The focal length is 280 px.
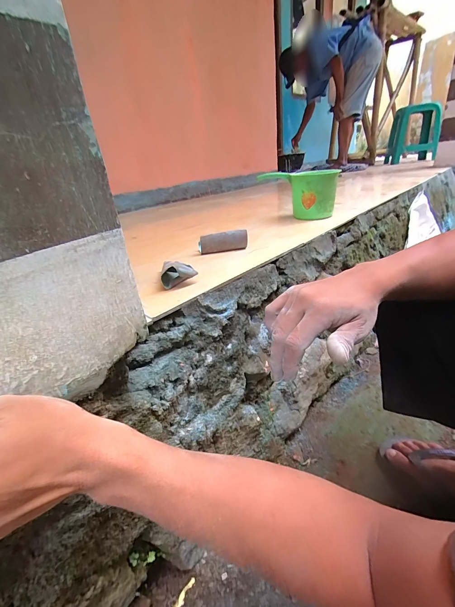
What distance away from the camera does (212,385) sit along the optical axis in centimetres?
45.4

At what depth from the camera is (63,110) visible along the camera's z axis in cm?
19.4

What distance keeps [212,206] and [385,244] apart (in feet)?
3.066

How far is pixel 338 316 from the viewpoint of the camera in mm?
261

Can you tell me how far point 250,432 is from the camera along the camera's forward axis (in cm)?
54.5

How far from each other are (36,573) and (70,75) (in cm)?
42.2

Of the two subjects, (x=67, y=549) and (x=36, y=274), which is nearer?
(x=36, y=274)

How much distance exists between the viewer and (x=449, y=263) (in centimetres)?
32.4

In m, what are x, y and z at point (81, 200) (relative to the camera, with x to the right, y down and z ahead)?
(-0.114, -0.080, 0.215)

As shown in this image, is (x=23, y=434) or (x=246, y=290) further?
(x=246, y=290)

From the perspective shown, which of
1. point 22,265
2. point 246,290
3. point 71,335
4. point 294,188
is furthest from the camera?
point 294,188

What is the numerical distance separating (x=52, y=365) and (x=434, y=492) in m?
0.683

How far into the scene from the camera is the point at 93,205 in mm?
224

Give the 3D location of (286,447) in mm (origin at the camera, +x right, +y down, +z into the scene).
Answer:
(136, 332, 638)

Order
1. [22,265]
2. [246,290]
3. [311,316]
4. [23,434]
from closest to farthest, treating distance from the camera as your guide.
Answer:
[23,434]
[22,265]
[311,316]
[246,290]

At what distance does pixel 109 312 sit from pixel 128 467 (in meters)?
0.130

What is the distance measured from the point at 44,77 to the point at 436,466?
0.756 metres

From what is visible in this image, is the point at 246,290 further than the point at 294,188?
No

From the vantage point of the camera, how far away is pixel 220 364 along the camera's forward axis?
464 mm

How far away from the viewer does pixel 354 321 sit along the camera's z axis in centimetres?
26.5

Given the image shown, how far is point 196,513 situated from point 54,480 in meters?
0.099

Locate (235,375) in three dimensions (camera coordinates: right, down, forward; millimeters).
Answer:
(14, 130, 498)

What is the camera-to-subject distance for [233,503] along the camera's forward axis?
0.662 ft
